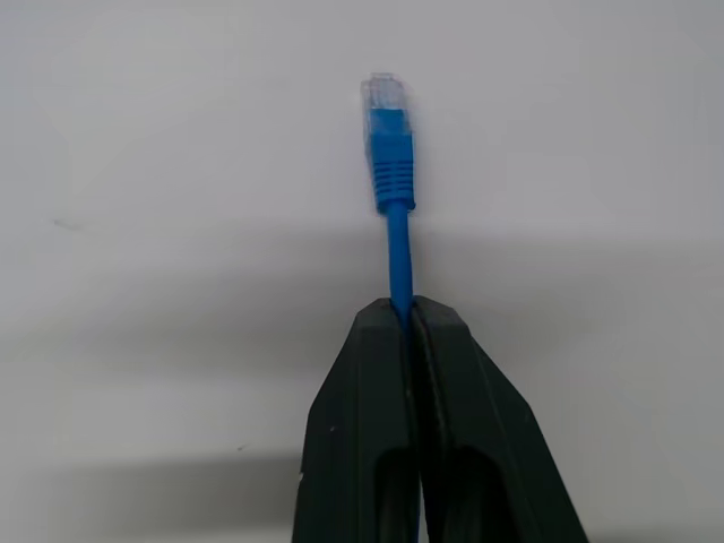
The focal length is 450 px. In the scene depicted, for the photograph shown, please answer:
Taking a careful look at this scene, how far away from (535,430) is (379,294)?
0.050 meters

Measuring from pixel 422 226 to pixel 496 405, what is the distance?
0.182ft

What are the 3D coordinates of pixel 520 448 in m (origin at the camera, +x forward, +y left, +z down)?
(0.060, -0.022, 0.024)

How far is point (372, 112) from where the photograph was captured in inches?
4.15

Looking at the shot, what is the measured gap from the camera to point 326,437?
0.202 ft

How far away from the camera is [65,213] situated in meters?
0.103

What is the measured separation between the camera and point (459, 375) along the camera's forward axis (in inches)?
2.66

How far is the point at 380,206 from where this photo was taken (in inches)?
3.97

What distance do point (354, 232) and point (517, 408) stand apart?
0.190 feet

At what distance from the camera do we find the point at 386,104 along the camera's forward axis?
4.37 inches

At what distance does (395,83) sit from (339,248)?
0.046 m

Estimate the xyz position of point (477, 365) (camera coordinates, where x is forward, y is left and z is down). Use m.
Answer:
(0.069, -0.019, 0.014)

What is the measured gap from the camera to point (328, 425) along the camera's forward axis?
6.3cm

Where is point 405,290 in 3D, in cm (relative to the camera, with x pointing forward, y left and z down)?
(9.1, -1.0, 0.3)

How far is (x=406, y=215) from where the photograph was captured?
9.8 centimetres

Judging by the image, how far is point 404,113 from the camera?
0.377ft
